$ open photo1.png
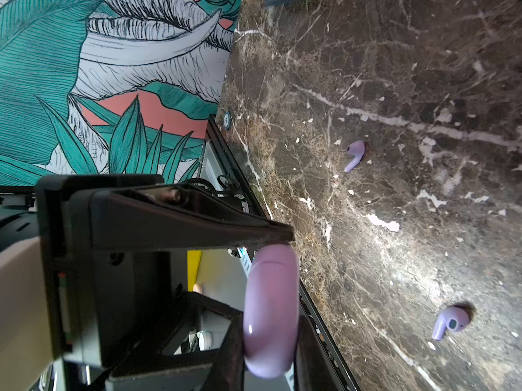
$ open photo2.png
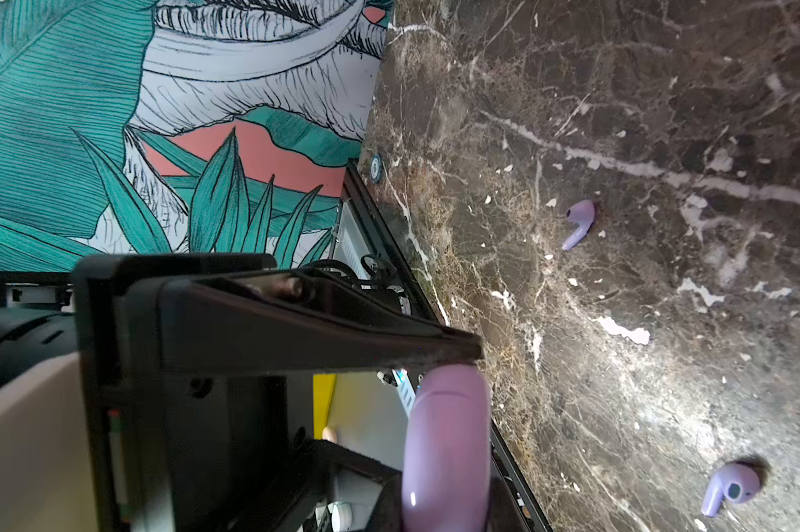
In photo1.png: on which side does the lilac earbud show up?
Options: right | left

right

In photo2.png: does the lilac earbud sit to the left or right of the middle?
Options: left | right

right

